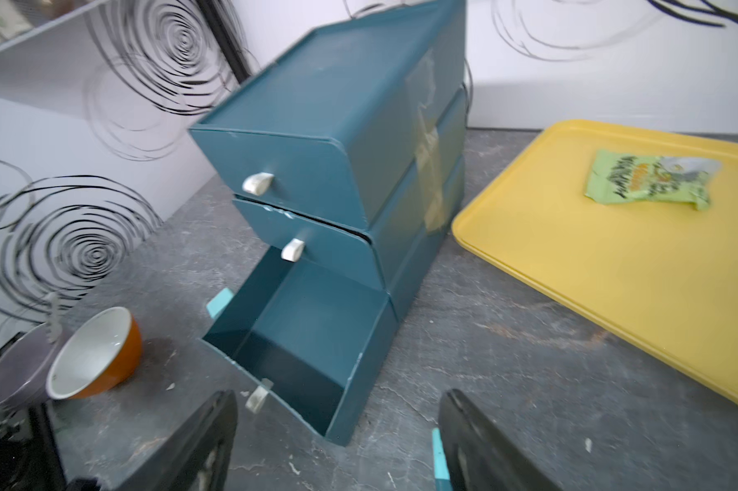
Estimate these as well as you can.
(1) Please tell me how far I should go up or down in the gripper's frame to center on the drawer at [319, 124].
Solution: up by 7.4 centimeters
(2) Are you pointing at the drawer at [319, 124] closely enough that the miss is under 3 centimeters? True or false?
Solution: false
